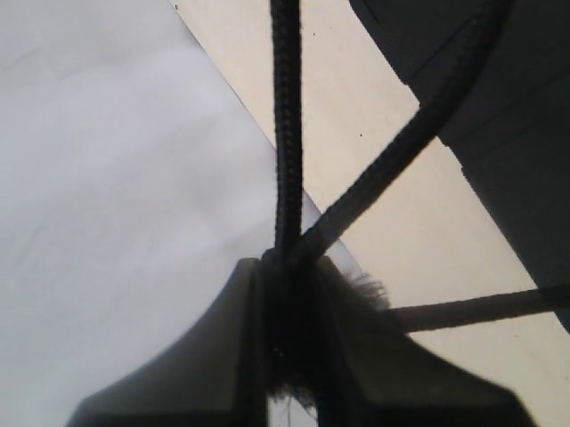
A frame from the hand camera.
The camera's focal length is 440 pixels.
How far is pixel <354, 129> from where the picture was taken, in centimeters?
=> 37.3 cm
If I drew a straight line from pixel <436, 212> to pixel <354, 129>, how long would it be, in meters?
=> 0.097 m
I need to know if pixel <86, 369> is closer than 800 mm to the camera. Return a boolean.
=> true
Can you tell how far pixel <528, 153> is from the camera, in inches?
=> 7.3 in
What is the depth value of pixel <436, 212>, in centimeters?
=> 33.4 cm
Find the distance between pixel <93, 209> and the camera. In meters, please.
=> 0.428 m
